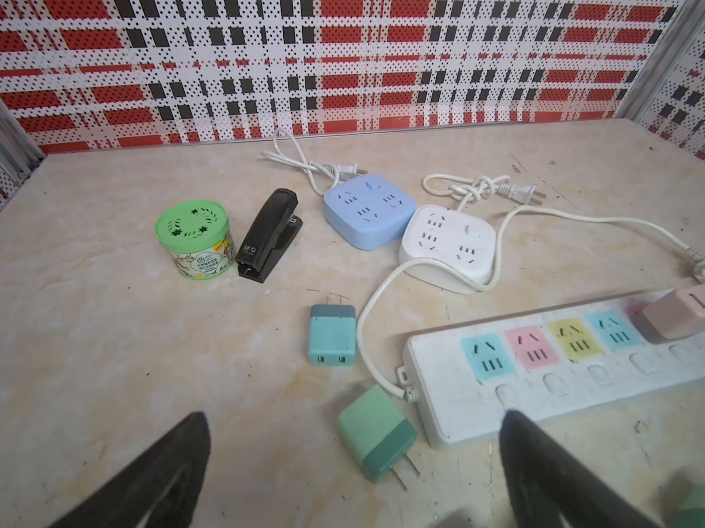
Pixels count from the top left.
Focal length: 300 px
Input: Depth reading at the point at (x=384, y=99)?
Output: 588 mm.
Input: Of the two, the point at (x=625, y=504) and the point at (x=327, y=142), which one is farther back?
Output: The point at (x=327, y=142).
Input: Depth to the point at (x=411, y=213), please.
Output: 363 mm.
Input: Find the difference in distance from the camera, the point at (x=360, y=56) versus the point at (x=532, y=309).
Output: 209 mm.
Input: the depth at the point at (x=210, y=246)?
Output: 295 mm.
